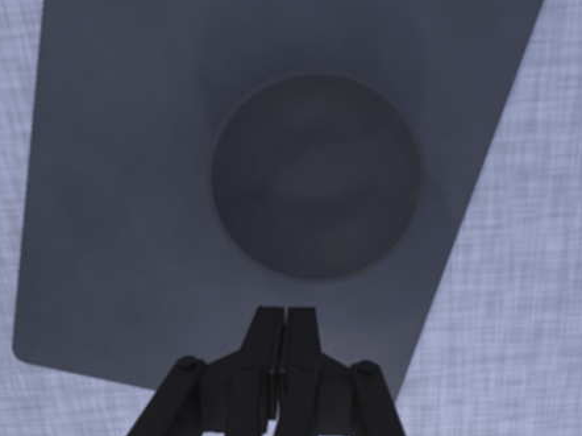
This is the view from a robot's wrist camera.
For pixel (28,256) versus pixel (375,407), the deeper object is pixel (28,256).
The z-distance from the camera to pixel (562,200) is 29.9 centimetres.
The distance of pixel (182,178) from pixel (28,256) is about 11.6 centimetres.
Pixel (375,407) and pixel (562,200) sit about 25.3 centimetres from each other.
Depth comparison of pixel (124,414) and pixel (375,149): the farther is pixel (124,414).
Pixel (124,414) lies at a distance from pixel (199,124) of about 22.0 centimetres.
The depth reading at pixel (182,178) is 29.8 centimetres.
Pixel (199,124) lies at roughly 28.9 centimetres from the camera.
